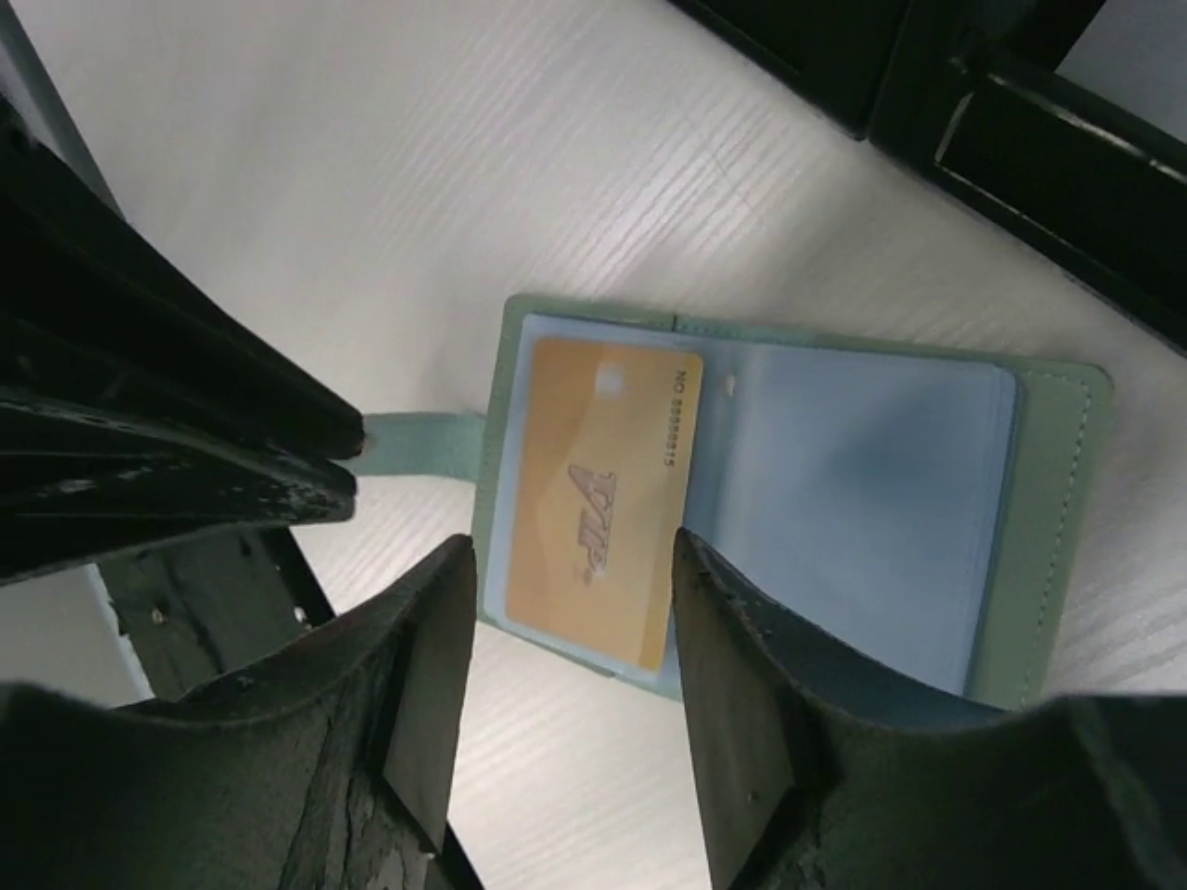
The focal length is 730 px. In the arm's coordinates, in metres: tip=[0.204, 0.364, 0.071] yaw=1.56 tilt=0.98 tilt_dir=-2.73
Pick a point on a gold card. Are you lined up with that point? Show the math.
Gold card: pixel (612, 406)
Going straight down, the gripper lands at: (675, 526)
Gap right in the picture ≈ -0.020 m
Gap up in the picture ≈ 0.032 m
Picture right, in the arm's axes = (cos(yaw), sin(yaw)) = (cos(1.56), sin(1.56)) = (0.011, 1.000)
Picture up, in the arm's axes = (-sin(yaw), cos(yaw)) = (-1.000, 0.011)
Move = gap right * picture right + gap up * picture up = -0.020 * (0.011, 1.000) + 0.032 * (-1.000, 0.011) = (-0.032, -0.020) m
New position = tip + move = (0.204, 0.364) + (-0.032, -0.020) = (0.172, 0.344) m
Distance to move = sqrt((-0.032)^2 + (-0.020)^2) = 0.038 m
Lined up (within 0.02 m)? 0.038 >= 0.02, so no
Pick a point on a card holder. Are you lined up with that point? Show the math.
Card holder: pixel (1058, 403)
Going straight down, the gripper lands at: (675, 526)
Gap right in the picture ≈ 0.086 m
Gap up in the picture ≈ 0.031 m
Picture right, in the arm's axes = (cos(yaw), sin(yaw)) = (cos(1.56), sin(1.56)) = (0.011, 1.000)
Picture up, in the arm's axes = (-sin(yaw), cos(yaw)) = (-1.000, 0.011)
Move = gap right * picture right + gap up * picture up = 0.086 * (0.011, 1.000) + 0.031 * (-1.000, 0.011) = (-0.030, 0.086) m
New position = tip + move = (0.204, 0.364) + (-0.030, 0.086) = (0.174, 0.450) m
Distance to move = sqrt((-0.030)^2 + 0.086^2) = 0.091 m
Lined up (within 0.02 m)? 0.091 >= 0.02, so no
